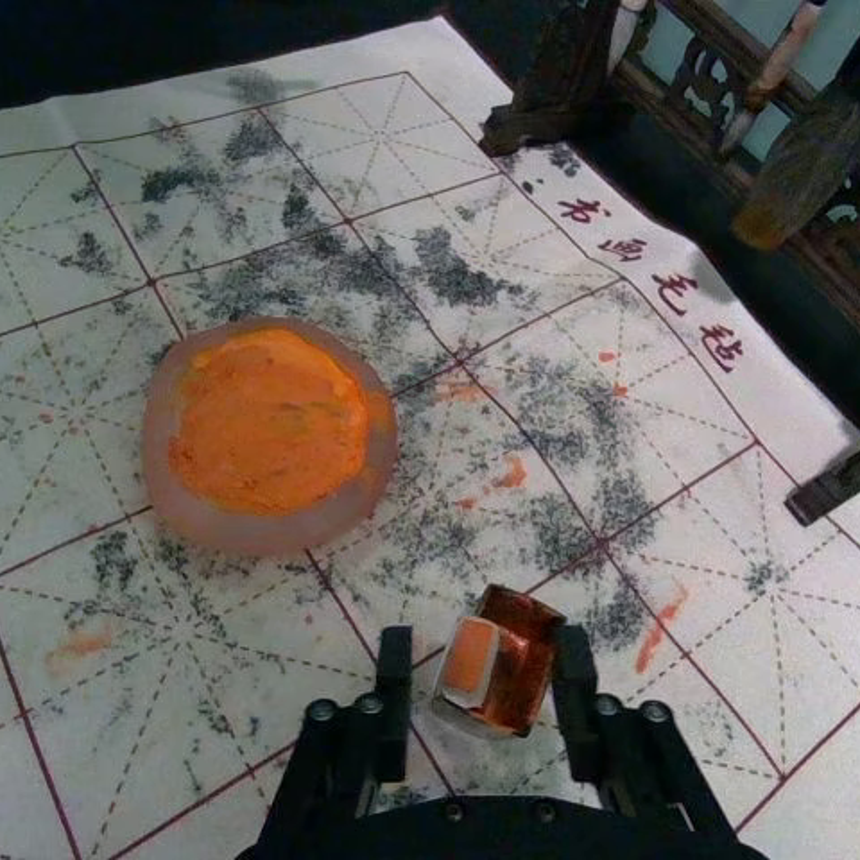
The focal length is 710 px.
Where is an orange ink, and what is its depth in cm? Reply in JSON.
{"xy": [273, 416], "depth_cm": 26.8}
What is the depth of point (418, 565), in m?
0.26
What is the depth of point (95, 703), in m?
0.22
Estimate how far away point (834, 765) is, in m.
0.24
